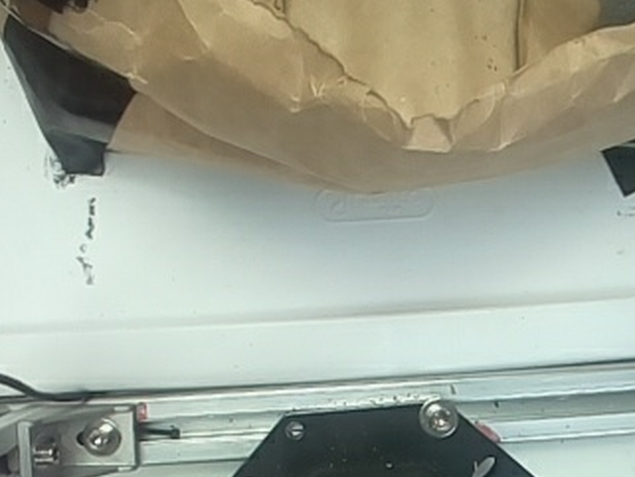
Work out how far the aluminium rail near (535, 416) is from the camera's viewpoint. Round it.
0.34 m.
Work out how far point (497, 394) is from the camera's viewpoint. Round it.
0.34 m.
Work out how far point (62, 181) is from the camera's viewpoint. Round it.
0.36 m.
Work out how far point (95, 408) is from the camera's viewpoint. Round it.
0.34 m.
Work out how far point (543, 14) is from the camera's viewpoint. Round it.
0.30 m.
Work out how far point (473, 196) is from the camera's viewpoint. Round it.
0.34 m.
